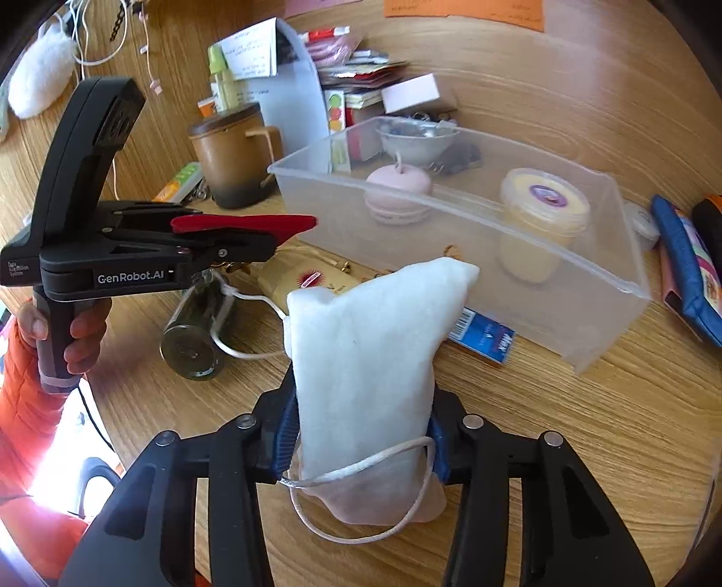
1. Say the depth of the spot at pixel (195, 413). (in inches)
5.7 inches.
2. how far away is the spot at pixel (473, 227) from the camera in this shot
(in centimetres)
12.4 centimetres.
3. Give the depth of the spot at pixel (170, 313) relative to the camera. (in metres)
0.203 metres.
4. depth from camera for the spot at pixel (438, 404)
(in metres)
0.089 metres.
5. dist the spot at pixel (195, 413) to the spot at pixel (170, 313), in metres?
0.102 metres.
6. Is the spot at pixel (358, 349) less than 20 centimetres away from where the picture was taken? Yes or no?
Yes.
